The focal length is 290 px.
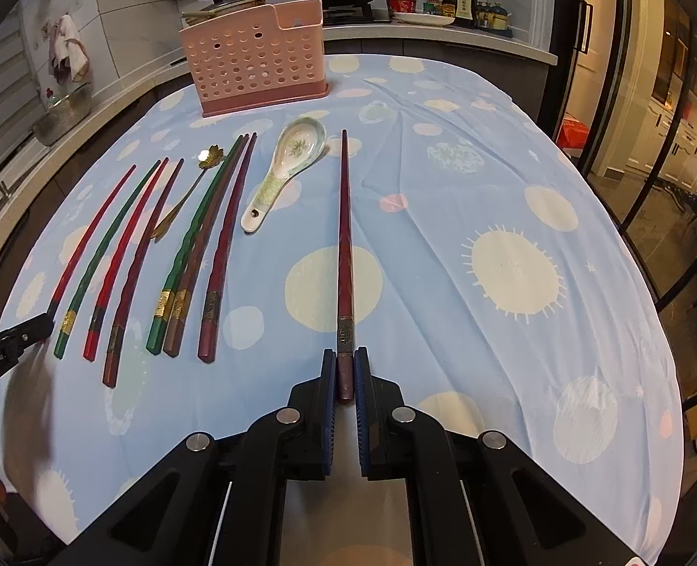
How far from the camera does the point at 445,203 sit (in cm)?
18.7

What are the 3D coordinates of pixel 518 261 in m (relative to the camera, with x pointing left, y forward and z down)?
(-0.103, 0.156, -0.013)

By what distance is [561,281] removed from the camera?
0.480ft

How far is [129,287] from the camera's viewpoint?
160 mm

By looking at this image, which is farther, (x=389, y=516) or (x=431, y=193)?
(x=431, y=193)

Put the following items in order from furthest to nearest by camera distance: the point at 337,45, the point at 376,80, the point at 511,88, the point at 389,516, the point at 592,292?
the point at 511,88, the point at 337,45, the point at 376,80, the point at 592,292, the point at 389,516

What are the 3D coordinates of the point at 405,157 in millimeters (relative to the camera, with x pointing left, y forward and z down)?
(-47, 222, -103)

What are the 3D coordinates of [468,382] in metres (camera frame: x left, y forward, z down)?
(-0.054, 0.118, 0.044)

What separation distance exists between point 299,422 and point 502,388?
0.312 feet

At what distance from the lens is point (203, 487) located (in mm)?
46

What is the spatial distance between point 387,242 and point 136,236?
0.20m

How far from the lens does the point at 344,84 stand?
35.7 cm

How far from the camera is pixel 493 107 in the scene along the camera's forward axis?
11.94 inches

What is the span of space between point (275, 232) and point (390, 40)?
2.651 ft

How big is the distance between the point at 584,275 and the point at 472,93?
1.102 feet

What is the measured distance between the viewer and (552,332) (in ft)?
0.42

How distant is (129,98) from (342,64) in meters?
0.66

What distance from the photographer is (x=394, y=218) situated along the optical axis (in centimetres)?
18.0

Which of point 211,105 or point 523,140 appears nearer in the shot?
point 523,140

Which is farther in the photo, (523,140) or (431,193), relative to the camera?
(523,140)

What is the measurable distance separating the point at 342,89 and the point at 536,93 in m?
0.83

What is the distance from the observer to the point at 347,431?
11.0cm

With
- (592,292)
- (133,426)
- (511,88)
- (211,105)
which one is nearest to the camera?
(133,426)
